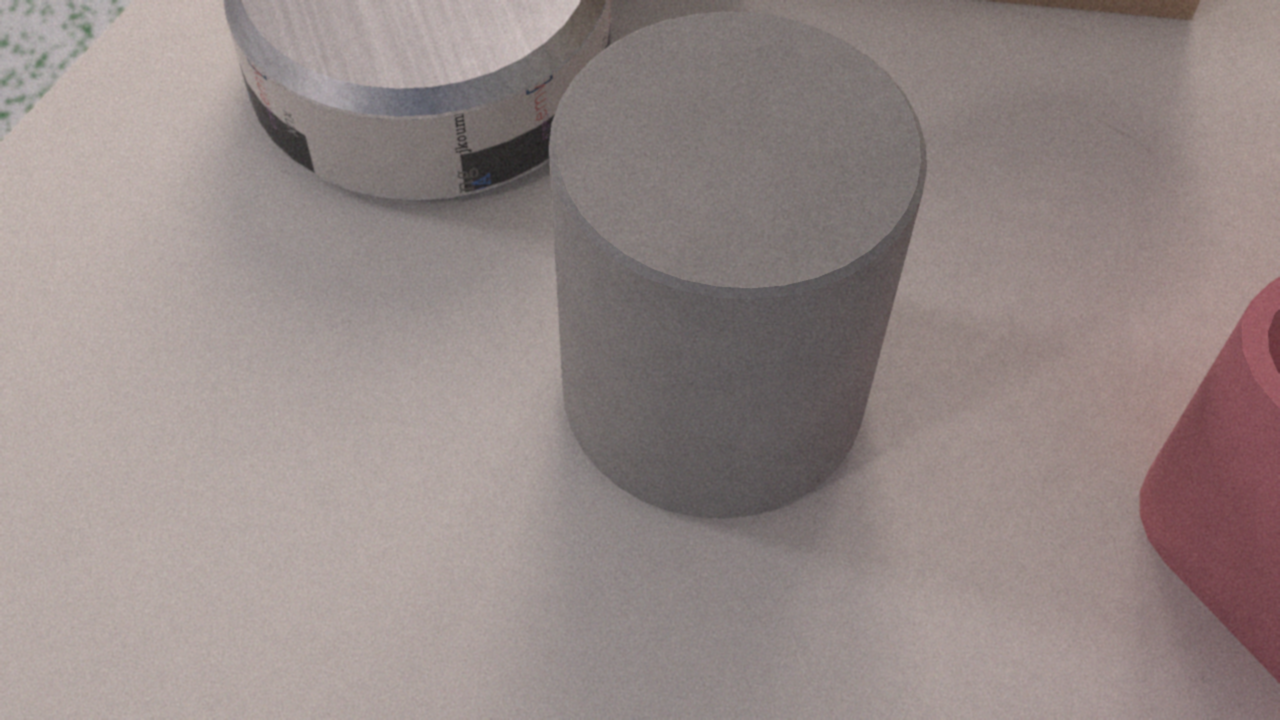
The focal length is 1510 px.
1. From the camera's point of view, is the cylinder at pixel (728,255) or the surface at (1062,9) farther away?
The farther one is the surface at (1062,9).
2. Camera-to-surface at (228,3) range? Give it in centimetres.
The surface at (228,3) sits about 32.5 centimetres away.
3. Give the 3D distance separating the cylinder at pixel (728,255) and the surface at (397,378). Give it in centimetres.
It's about 10.2 centimetres.
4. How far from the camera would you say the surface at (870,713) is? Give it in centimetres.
It's roughly 27.4 centimetres from the lens.
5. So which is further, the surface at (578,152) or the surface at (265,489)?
The surface at (265,489) is more distant.
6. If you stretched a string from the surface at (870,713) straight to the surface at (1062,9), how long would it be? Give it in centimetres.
They're about 19.1 centimetres apart.
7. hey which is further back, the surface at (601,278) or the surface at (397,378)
Farther: the surface at (397,378)
